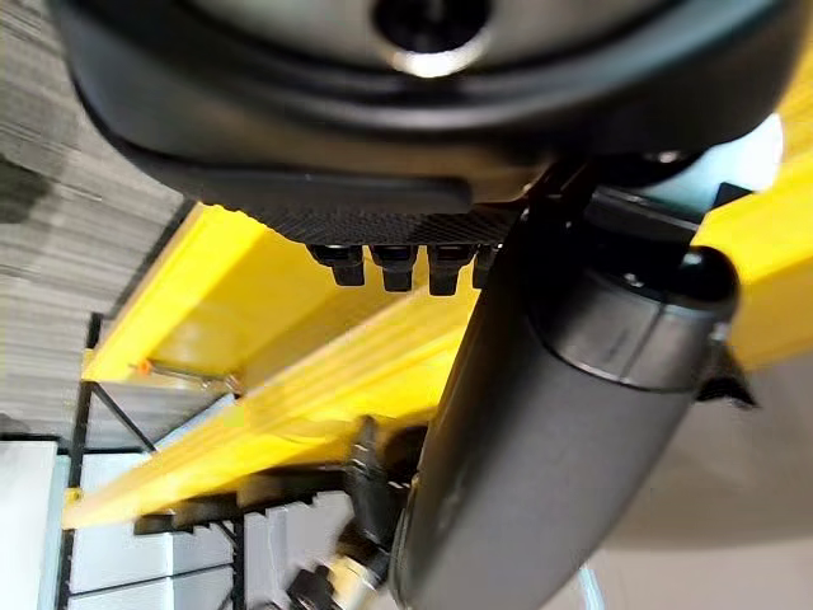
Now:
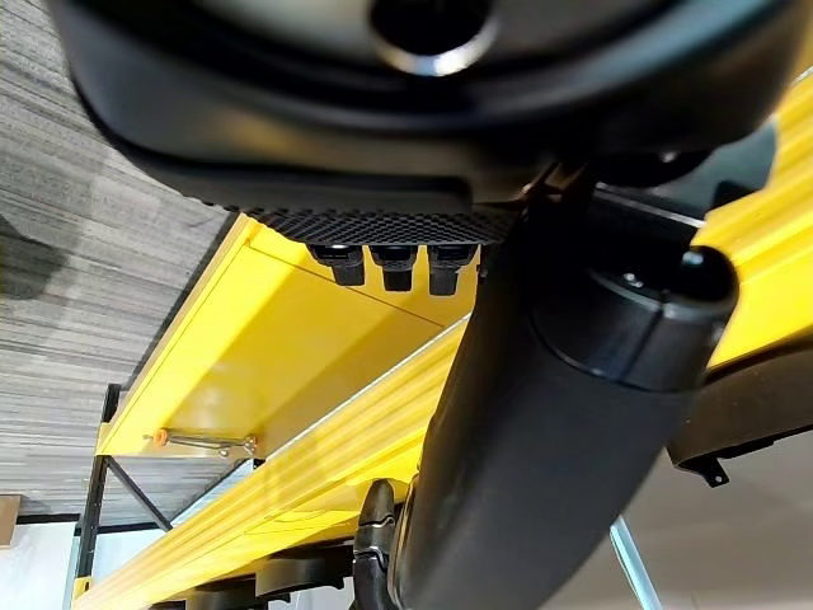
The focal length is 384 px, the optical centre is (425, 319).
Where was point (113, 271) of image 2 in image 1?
[98, 202]
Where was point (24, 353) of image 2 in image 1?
[8, 276]
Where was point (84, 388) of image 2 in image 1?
[67, 314]
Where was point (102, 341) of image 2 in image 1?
[85, 270]
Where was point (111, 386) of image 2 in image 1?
[93, 315]
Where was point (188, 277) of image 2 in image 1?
[172, 214]
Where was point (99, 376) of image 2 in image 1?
[82, 304]
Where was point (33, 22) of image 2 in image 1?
out of view
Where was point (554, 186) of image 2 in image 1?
on the gripper
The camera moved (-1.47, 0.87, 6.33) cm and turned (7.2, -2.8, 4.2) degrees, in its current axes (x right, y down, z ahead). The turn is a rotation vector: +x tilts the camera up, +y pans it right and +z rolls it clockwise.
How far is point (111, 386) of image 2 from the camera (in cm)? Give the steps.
In image 1: (93, 315)
Lens distortion: small
With the camera's turn undone = (93, 315) rotated by (-7.2, 2.8, -4.2) degrees = (124, 386)
Parallax in x = 124 - 111 = 13 px
Pixels from centre = 124 - 425 = -301 px
Depth = (focal length * move right - pixels from centre * move ahead) / parallax = (384 * (-1.47) - (-301) * 6.33) / 13 = (-564.48 - (-1905.33)) / 13 = 1340.85 / 13 = 103.1 cm
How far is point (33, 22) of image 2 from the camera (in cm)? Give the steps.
In image 1: out of view, so can't triangulate
Depth by eye: about 46.3 cm
